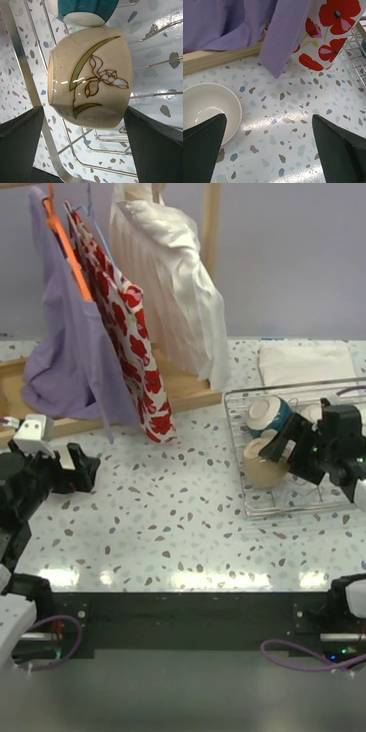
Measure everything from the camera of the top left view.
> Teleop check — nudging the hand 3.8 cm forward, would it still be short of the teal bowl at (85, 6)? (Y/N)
Y.
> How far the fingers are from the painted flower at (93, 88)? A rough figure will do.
4 cm.
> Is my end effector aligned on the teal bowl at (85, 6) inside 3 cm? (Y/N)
N.
